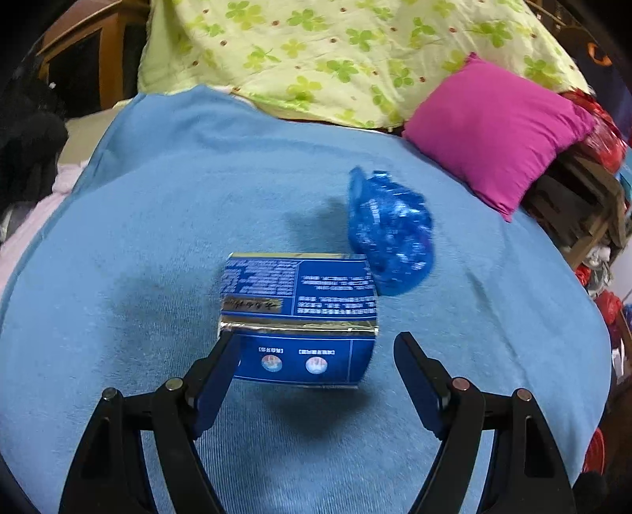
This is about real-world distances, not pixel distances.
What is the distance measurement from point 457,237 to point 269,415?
259mm

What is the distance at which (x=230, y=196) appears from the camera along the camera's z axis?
0.243 m

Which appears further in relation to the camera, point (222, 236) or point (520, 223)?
point (520, 223)

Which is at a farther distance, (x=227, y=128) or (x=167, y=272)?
(x=227, y=128)

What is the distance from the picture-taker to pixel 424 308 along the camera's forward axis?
6.93 inches

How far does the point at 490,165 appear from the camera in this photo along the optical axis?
12.91 inches

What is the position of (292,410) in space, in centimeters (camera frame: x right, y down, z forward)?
(-1.3, 7.8, 12.0)

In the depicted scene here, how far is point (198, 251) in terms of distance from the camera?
0.613ft

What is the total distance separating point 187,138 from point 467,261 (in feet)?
1.463

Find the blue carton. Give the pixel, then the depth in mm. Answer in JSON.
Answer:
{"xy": [300, 316], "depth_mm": 122}

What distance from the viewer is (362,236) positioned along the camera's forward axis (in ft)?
0.496

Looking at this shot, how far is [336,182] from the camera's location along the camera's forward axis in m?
0.290

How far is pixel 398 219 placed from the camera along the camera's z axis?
14.3 cm

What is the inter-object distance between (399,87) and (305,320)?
0.840 metres

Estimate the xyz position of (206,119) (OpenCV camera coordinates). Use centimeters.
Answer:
(-19.3, -26.9, 34.0)

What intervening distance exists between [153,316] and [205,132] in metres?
0.341

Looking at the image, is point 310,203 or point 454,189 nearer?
point 310,203

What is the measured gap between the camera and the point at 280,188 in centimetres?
26.6
